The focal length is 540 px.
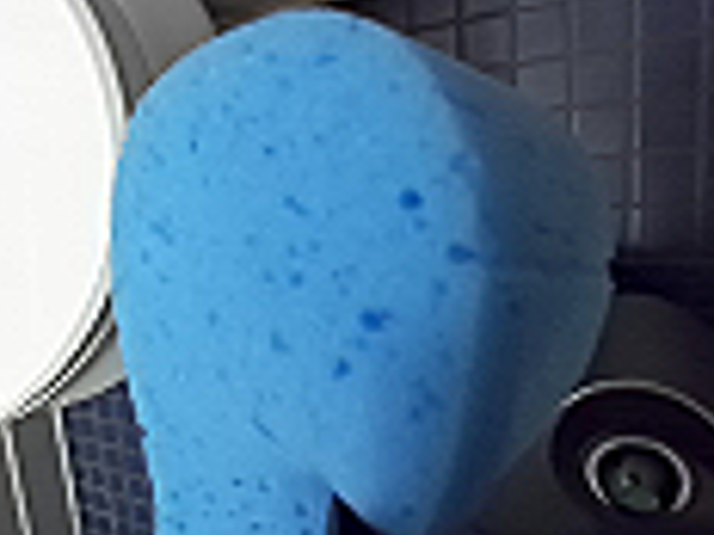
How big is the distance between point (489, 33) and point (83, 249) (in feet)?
1.679

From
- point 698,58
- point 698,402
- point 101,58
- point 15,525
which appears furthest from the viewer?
point 15,525

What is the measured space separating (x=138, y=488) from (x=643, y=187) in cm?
94.3

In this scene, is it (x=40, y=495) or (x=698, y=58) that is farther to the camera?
(x=40, y=495)

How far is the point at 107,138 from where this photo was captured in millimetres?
223

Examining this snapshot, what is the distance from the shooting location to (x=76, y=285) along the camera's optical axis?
0.775 ft

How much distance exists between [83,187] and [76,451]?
0.999 metres

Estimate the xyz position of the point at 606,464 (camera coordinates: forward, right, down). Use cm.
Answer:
(35.1, 15.1, 12.1)

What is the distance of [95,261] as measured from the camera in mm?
236

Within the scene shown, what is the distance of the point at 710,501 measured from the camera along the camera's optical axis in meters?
0.336

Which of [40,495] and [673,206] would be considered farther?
[40,495]

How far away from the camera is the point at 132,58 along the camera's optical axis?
23.5 cm

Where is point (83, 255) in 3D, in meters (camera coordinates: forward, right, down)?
(0.237, -0.128, -0.006)

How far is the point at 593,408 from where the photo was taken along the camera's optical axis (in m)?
0.359

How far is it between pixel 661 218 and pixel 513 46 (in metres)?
0.231

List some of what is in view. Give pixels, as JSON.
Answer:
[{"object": "sponge", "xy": [353, 285]}]

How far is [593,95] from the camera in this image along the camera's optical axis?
0.578 m

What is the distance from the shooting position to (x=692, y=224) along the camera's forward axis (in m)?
0.567
